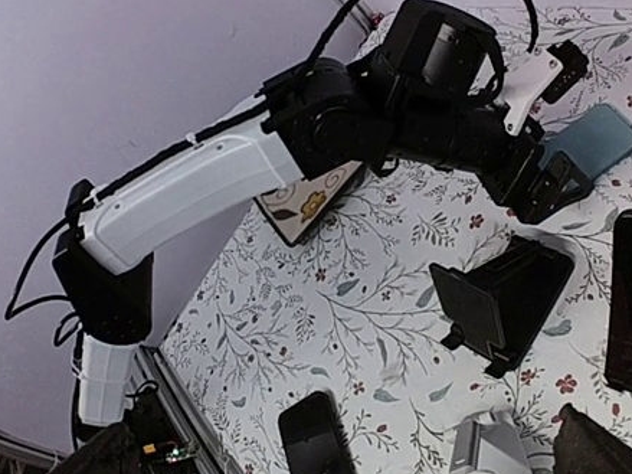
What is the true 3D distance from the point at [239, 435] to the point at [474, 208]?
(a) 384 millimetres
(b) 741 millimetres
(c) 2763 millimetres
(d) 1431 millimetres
a
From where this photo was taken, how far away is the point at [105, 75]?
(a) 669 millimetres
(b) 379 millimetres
a
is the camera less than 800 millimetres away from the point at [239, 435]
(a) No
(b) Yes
b
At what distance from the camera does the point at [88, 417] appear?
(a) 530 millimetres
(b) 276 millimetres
a
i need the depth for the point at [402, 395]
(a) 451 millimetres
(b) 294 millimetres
a
